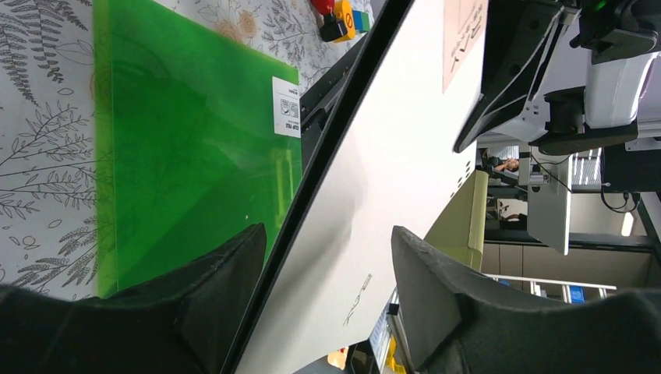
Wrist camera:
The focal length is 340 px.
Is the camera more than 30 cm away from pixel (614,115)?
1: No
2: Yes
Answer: 2
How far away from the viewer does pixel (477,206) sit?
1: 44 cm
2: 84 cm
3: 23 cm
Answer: 2
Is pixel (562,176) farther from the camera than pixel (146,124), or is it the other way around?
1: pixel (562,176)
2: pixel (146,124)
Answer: 1
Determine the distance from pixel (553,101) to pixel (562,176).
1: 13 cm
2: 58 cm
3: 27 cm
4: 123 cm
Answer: 2
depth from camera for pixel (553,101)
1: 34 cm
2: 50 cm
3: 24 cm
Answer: 2
